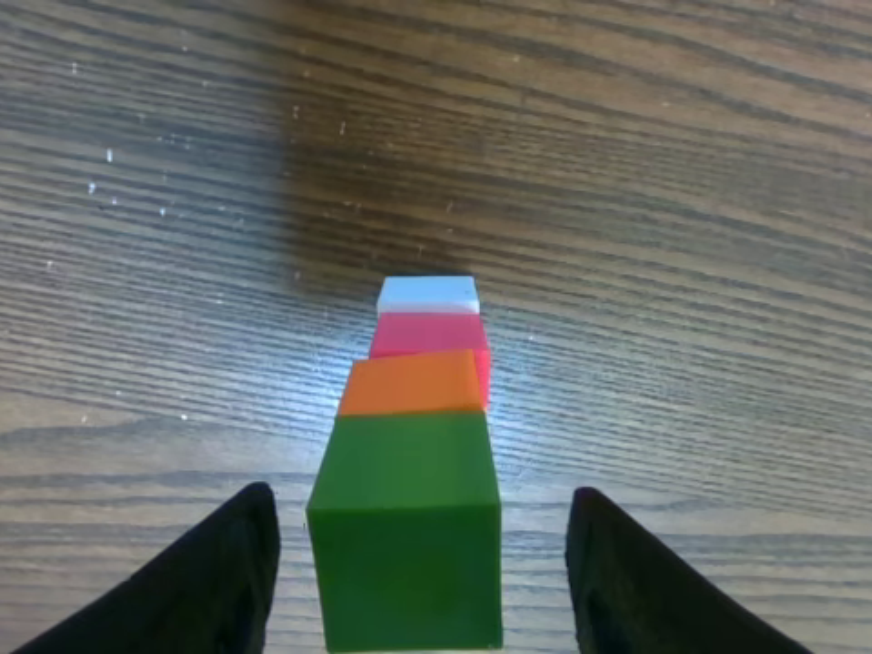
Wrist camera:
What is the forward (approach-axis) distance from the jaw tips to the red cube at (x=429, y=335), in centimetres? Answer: The red cube at (x=429, y=335) is 4.3 cm ahead.
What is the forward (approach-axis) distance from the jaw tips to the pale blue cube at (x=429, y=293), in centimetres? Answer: The pale blue cube at (x=429, y=293) is 7.2 cm ahead.
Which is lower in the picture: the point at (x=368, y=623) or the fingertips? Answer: The point at (x=368, y=623) is lower in the picture.
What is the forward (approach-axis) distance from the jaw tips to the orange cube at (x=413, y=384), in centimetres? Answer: The orange cube at (x=413, y=384) is 2.0 cm ahead.
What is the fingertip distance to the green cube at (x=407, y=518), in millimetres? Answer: That's about 21 mm.
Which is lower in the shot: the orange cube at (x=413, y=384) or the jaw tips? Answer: In the shot, the jaw tips appear lower than the orange cube at (x=413, y=384).
